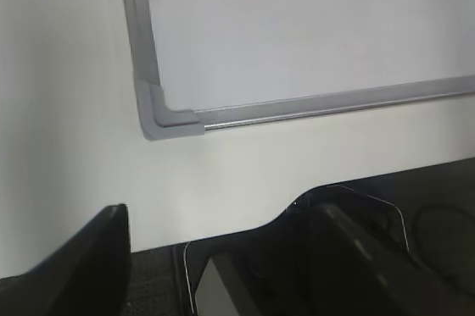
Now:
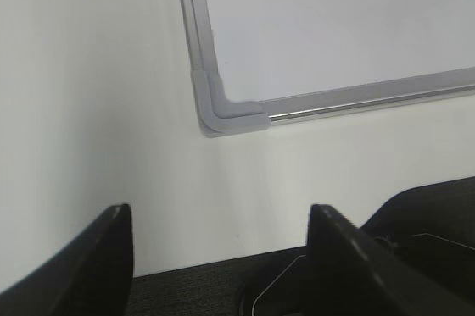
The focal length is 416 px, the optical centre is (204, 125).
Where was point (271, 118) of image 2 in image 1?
[205, 127]
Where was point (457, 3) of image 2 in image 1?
[371, 28]
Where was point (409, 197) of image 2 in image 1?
[315, 195]
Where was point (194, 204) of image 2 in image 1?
[135, 202]
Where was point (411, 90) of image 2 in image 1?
[325, 105]
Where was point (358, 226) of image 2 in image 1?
[273, 219]
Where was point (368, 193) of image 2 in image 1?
[283, 192]
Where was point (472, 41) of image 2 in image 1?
[380, 63]
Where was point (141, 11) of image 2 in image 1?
[85, 16]
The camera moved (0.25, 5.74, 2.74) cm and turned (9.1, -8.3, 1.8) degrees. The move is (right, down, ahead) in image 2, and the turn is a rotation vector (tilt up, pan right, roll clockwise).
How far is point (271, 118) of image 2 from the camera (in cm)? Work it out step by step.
In image 1: (205, 127)
Lens distortion: small
With the camera's turn undone = (205, 127) rotated by (-9.1, 8.3, -1.8) degrees = (267, 193)
Disparity in y = 193 - 118 = 75 px
Pixels from centre = 193 - 125 = 68 px
Depth = (focal length · move down - pixels from centre · move ahead) / disparity = (416 · 5.74 - 68 · 2.74) / 75 = (2387.84 - 186.32) / 75 = 2201.52 / 75 = 29.4 cm
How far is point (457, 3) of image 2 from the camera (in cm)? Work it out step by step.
In image 1: (371, 28)
Lens distortion: small
With the camera's turn undone = (371, 28) rotated by (-9.1, 8.3, -1.8) degrees = (438, 85)
Disparity in y = 85 - 3 = 82 px
Pixels from centre = 85 - 125 = -40 px
Depth = (focal length · move down - pixels from centre · move ahead) / disparity = (416 · 5.74 - (-40) · 2.74) / 82 = (2387.84 - (-109.6)) / 82 = 2497.44 / 82 = 30.5 cm
